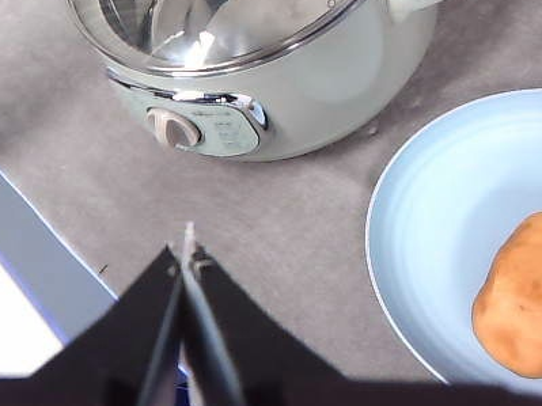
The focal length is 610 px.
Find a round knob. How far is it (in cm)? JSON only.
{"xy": [175, 129], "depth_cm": 41.8}
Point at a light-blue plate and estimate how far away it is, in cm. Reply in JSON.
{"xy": [507, 156], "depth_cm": 39.3}
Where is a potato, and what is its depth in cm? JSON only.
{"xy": [537, 306], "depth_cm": 30.8}
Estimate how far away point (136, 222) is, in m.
0.484
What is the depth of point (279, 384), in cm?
6.4
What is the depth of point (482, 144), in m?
0.399
